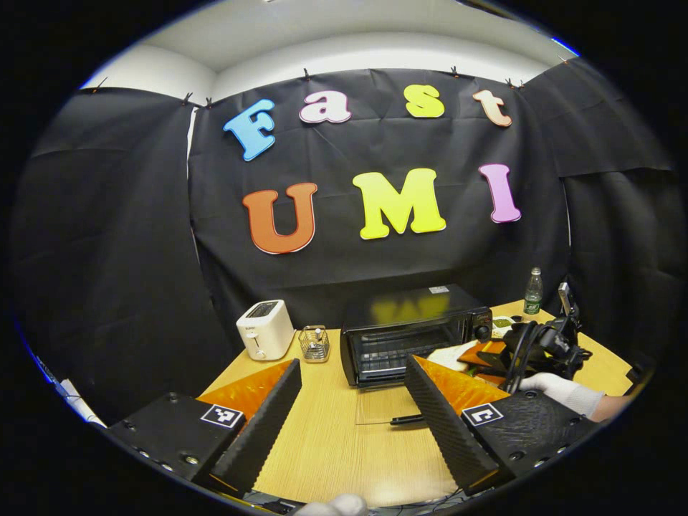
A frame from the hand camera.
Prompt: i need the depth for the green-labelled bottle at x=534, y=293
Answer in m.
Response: 0.502 m

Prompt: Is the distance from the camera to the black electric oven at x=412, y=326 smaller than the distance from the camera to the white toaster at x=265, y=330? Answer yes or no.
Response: yes

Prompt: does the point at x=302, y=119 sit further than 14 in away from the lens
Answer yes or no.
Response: yes

